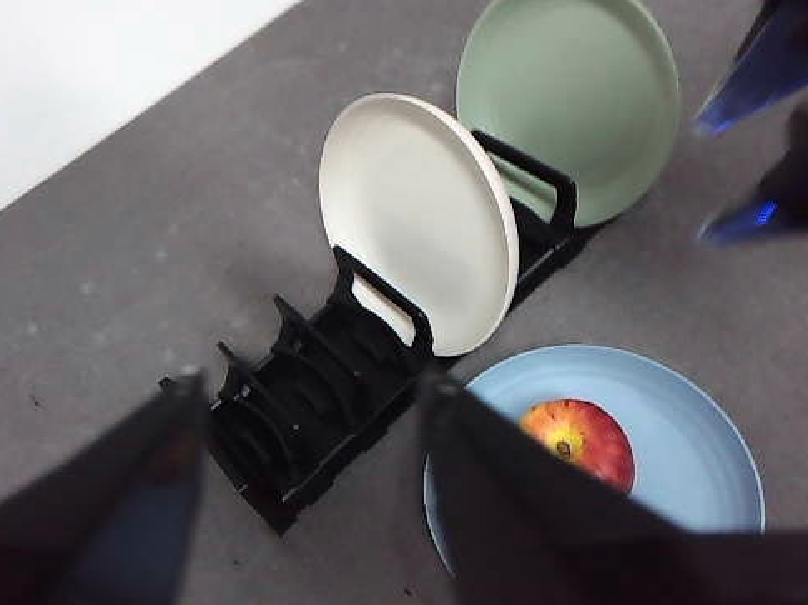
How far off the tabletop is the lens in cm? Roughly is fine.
51 centimetres

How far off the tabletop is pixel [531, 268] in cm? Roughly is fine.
2 centimetres

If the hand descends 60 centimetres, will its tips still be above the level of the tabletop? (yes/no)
no

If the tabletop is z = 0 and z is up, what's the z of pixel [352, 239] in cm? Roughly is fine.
6 centimetres

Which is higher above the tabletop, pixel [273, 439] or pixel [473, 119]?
pixel [473, 119]

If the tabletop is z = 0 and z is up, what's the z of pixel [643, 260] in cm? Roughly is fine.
0 centimetres

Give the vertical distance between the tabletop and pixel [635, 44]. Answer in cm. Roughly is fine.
12 centimetres

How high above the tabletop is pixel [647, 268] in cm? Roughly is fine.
0 centimetres

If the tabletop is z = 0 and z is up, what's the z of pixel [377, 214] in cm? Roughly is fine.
7 centimetres

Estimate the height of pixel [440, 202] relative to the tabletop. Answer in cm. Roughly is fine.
10 centimetres

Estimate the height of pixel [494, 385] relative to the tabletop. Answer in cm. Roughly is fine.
2 centimetres

